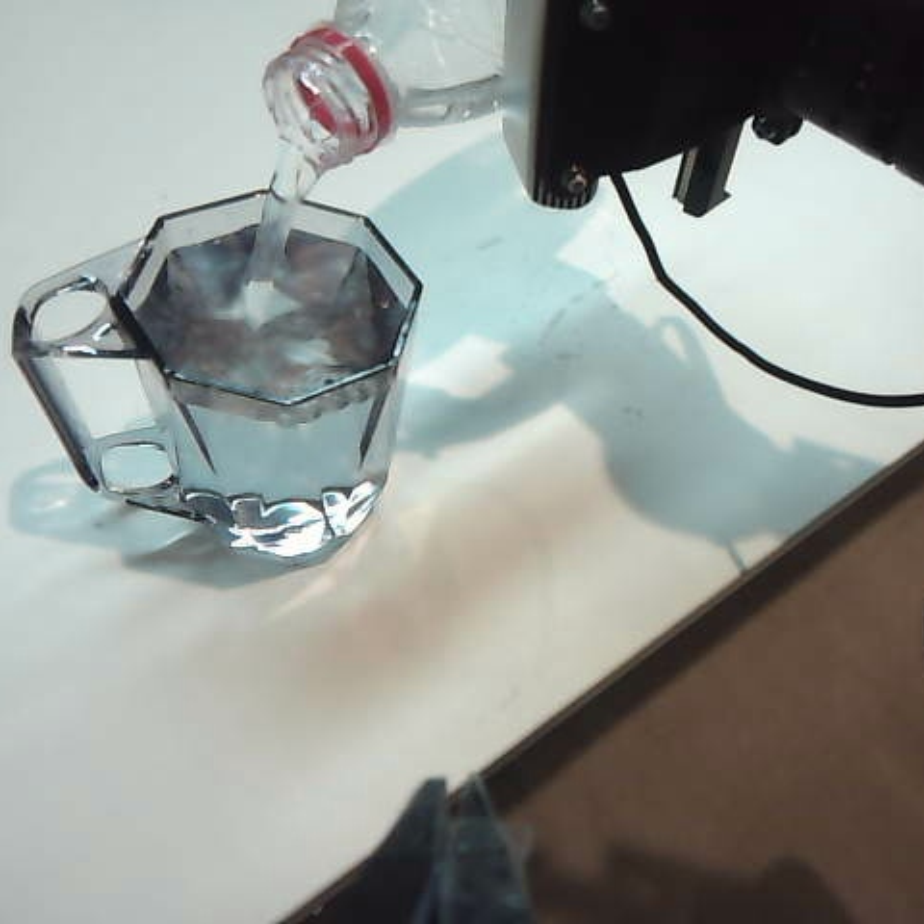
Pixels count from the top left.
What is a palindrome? A palindrome is a word or phrase that reads the same forwards and backwards, such as "level".
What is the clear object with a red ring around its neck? A plastic bottle
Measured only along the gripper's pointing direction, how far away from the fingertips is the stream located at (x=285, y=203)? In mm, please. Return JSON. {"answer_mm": 200}
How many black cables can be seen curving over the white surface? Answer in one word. One
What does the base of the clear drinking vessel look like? It has a faceted look with bright, jagged reflections.
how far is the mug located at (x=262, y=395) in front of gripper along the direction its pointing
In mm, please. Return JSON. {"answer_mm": 144}
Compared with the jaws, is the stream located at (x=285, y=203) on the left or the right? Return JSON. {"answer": "left"}
